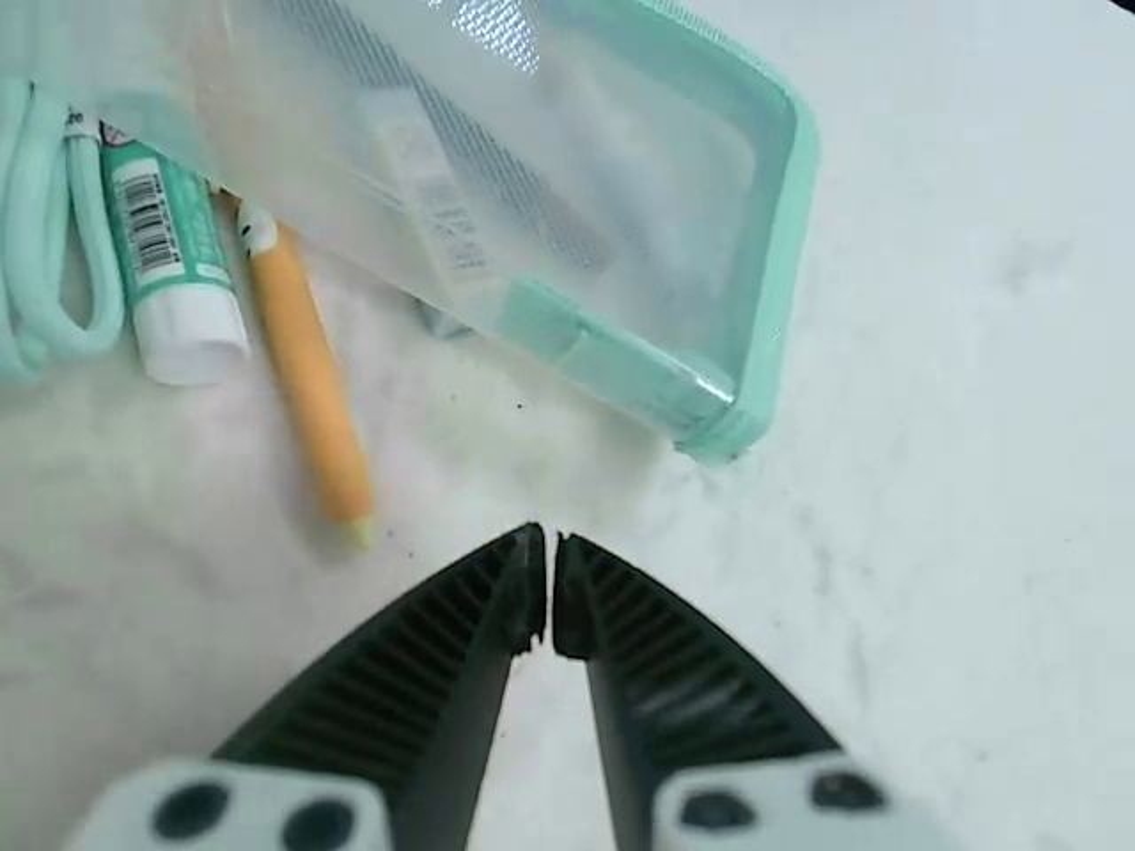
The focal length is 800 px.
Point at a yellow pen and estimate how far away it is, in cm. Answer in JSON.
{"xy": [311, 392], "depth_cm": 16.3}
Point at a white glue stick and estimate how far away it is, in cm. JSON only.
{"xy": [169, 265], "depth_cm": 15.2}
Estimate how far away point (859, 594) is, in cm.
19.9
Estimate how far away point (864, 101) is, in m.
0.28
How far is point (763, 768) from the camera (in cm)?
7.9
